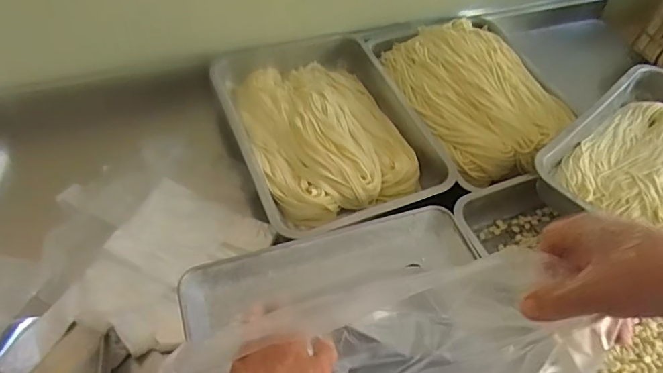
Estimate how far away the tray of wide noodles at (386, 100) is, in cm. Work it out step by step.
Endpoints: (290, 42), (365, 219)
True size ≈ 31.8 cm
Apparent size = √((365 - 290)² + (219 - 42)²) = 192 px
Focal length ≈ 480 px
Distance = focal length × true size / apparent size = 480 × 31.8 / 192 = 79.5 cm
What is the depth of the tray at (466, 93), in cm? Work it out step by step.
Endpoints: (430, 25), (534, 170)
True size ≈ 31.4 cm
Apparent size = √((534 - 430)² + (170 - 25)²) = 178 px
Distance = focal length × true size / apparent size = 480 × 31.4 / 178 = 84.7 cm
